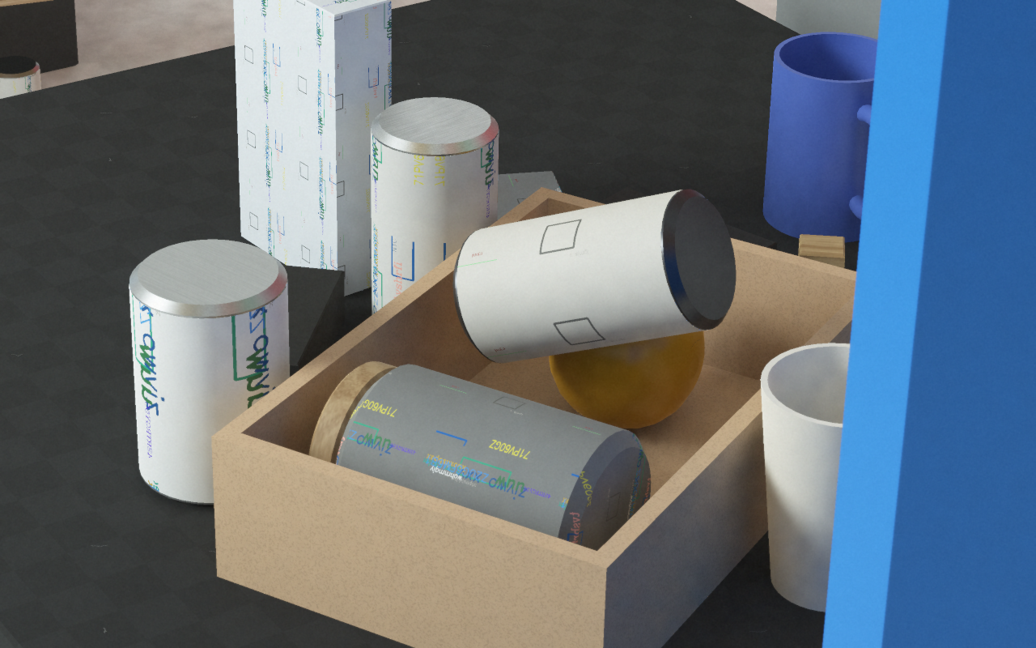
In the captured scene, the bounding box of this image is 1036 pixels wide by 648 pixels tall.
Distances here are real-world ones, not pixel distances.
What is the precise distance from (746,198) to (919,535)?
3.255 ft

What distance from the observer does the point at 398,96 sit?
1717 mm

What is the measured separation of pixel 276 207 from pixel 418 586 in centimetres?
37.9

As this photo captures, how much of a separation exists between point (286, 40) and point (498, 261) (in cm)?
23.5

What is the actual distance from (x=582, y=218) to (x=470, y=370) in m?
0.161

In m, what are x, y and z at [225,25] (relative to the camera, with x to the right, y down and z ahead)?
(-0.421, -0.429, 3.885)

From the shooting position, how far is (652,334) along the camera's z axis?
4.119ft

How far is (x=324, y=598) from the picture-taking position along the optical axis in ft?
3.975

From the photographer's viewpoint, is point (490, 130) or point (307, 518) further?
point (490, 130)

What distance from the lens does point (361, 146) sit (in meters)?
1.445

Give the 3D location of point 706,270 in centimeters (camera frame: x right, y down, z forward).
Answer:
(8.7, -2.5, 124.9)

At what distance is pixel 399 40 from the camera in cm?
179.6

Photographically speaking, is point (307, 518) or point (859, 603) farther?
point (307, 518)

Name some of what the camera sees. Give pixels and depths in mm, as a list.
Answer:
- can (428, 187): 1376 mm

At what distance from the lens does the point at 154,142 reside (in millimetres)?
1650

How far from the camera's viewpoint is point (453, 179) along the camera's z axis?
4.512ft

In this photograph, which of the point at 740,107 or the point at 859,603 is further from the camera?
the point at 740,107

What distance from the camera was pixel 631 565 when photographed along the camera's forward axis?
1.144 m
